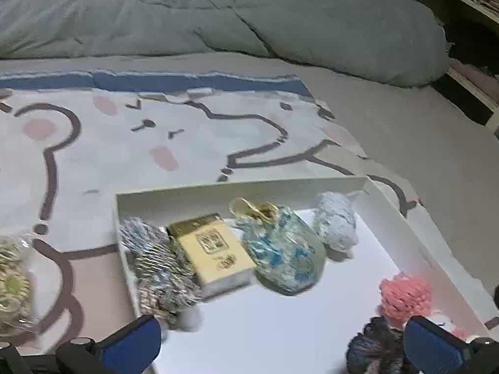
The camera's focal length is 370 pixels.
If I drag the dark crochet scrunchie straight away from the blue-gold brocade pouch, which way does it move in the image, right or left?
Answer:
right
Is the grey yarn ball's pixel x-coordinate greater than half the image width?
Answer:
yes
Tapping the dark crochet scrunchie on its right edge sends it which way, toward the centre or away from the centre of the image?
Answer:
toward the centre
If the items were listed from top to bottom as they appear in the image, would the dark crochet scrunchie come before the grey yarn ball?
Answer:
no
